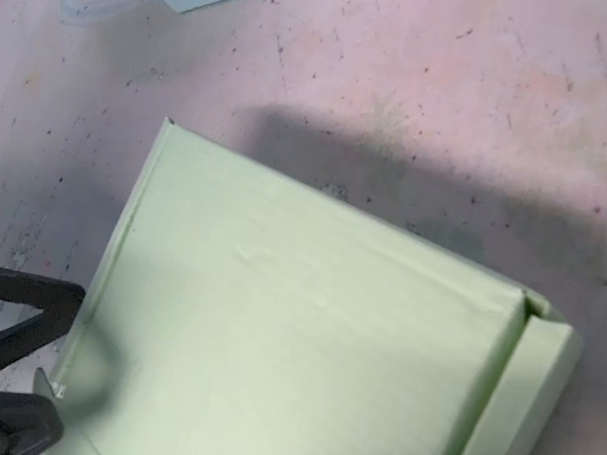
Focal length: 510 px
how much farther is the spot at pixel (57,17) compared to the spot at pixel (379,6)
Give it in mm.

I'd say 200 millimeters.

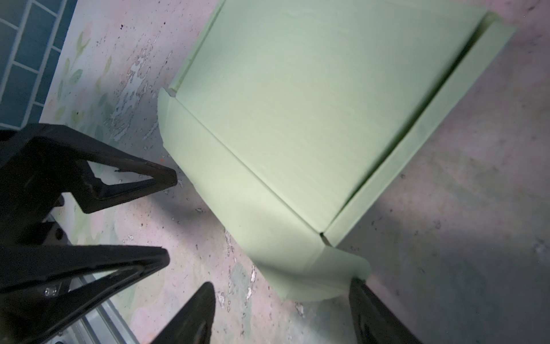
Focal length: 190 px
how much farther is the spot at pixel (240,296) compared to the spot at pixel (418,191)
Give it in mm.

I'd say 40 millimeters.

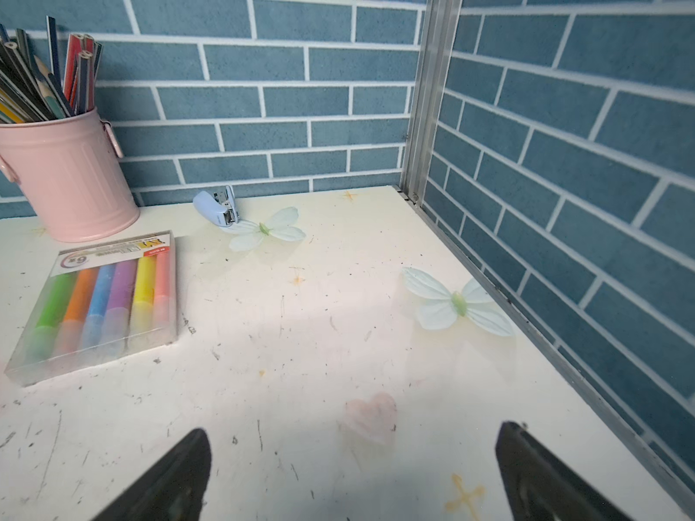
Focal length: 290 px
how much farther is the spot at pixel (163,204) compared to the spot at pixel (617,350)
Give it in mm.

I'd say 202 millimeters.

